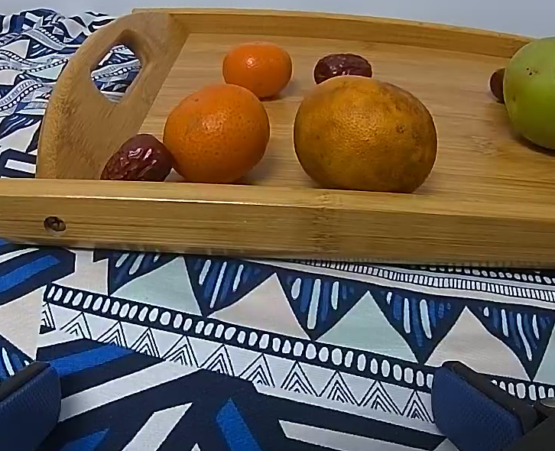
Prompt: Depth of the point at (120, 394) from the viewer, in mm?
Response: 151 mm

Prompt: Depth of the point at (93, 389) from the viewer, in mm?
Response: 152 mm

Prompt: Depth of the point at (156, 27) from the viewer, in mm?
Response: 345 mm

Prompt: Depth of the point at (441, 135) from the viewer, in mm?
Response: 269 mm

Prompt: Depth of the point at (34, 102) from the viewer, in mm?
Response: 311 mm

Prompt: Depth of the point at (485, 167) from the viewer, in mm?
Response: 246 mm

